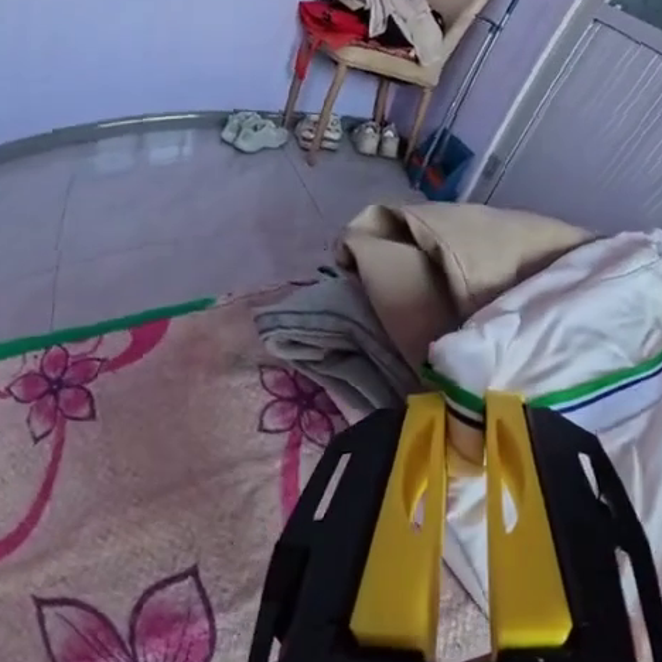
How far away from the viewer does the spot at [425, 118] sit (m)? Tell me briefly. The depth of the spot at [425, 118] is 1.75m.
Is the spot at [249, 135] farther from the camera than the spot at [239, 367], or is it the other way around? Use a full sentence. Comparing the spot at [249, 135] with the spot at [239, 367], the object at greater depth is the spot at [249, 135].
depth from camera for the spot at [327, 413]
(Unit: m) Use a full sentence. Looking through the camera, the spot at [327, 413] is about 0.26m away.
